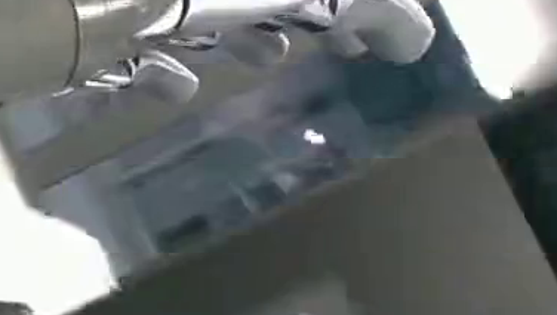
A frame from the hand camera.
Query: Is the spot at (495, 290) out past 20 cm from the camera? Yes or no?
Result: Yes
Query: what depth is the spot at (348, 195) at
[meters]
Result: 0.322 m
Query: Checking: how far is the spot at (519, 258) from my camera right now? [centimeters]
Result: 31.1 cm
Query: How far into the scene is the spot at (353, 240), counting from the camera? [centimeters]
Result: 31.8 cm
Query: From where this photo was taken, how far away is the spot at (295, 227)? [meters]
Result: 0.320 m
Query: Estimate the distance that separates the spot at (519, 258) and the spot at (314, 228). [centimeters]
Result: 10.2 cm
